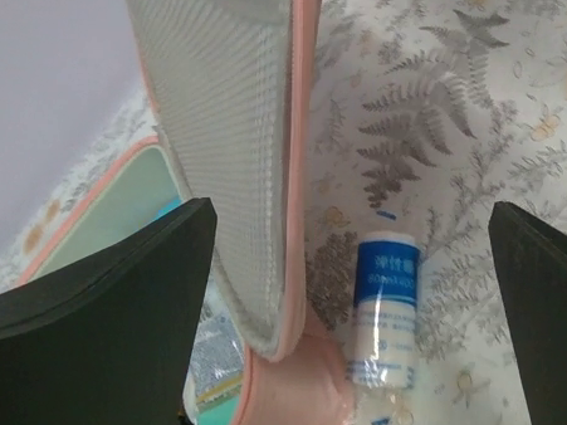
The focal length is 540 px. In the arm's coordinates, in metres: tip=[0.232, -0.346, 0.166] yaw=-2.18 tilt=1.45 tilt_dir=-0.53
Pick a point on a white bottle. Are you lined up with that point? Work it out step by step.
White bottle: pixel (387, 262)
Where the gripper would land if lowered vertically: (543, 328)
Error right in the picture ≈ -0.070 m
Error up in the picture ≈ 0.040 m
Picture right, in the arm's axes = (cos(yaw), sin(yaw)) = (cos(-2.18), sin(-2.18)) = (-0.572, -0.820)
Picture up, in the arm's axes = (-sin(yaw), cos(yaw)) = (0.820, -0.572)
Move = error right · picture right + error up · picture up = -0.070 · (-0.572, -0.820) + 0.040 · (0.820, -0.572) = (0.073, 0.035) m
Goal = tip + move = (0.232, -0.346) + (0.073, 0.035) = (0.305, -0.311) m
Length of the move = √(0.073² + 0.035²) = 0.081 m
Lined up (within 0.02 m)? 0.081 ≥ 0.02, so no
